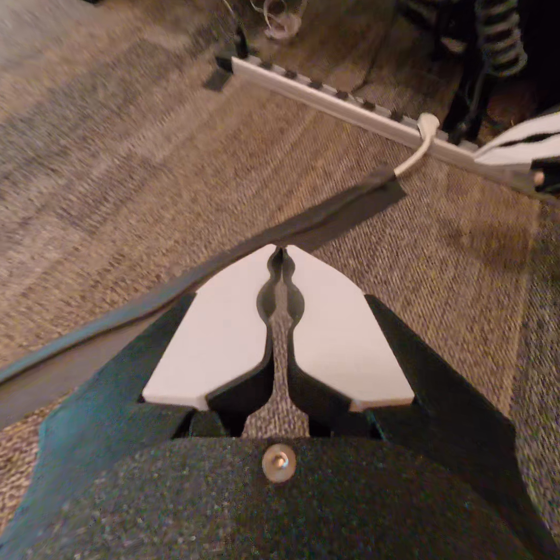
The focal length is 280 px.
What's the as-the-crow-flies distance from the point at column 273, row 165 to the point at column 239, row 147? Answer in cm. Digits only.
8.3
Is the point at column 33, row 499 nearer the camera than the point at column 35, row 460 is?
yes
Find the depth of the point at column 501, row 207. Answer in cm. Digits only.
53.7
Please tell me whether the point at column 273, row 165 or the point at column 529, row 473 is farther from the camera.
point at column 273, row 165
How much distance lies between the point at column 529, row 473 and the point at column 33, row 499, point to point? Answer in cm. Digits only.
51.9
